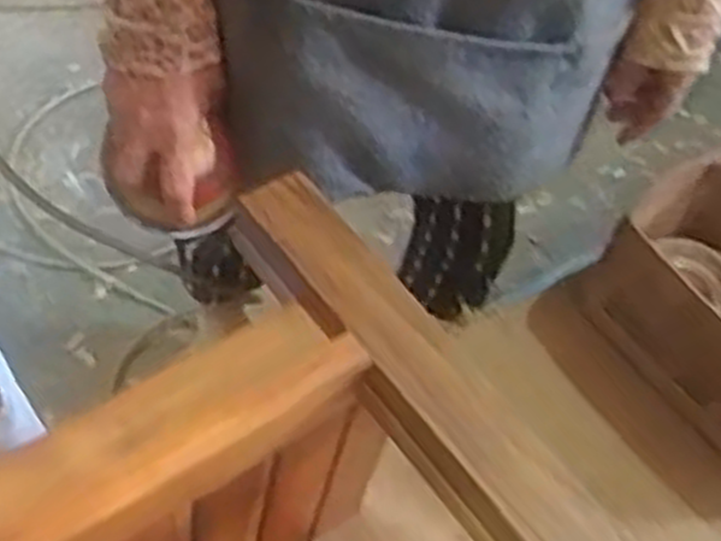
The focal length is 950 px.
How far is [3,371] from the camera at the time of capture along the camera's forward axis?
69.4cm

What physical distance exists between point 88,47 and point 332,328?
3.963ft

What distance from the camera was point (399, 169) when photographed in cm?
69.7

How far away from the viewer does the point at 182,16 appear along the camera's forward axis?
1.965ft

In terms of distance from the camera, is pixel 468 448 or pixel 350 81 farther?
pixel 350 81

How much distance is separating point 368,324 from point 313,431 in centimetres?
6.5

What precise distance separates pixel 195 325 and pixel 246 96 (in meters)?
0.650

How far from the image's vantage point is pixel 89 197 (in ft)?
4.706

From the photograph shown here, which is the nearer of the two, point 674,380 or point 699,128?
point 674,380

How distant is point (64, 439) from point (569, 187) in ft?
4.178

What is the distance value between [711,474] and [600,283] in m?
0.197

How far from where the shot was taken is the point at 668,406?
2.884ft

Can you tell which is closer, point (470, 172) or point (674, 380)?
point (470, 172)

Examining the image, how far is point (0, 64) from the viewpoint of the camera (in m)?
1.570

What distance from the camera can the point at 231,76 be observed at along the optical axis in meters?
0.654

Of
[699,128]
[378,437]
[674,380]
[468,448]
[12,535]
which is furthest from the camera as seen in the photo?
[699,128]

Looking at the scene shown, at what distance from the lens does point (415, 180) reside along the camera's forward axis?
71.5cm

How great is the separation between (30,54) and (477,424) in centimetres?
133.0

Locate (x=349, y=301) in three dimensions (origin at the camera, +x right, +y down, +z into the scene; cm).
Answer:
(-0.6, 1.7, 51.4)

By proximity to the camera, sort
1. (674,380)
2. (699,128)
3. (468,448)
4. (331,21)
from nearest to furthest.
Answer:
(468,448), (331,21), (674,380), (699,128)

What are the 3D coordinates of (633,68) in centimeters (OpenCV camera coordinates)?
(21.4, -15.9, 76.3)

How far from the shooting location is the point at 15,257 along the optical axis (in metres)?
1.308

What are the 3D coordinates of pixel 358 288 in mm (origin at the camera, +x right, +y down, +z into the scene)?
(-2, 10, 520)
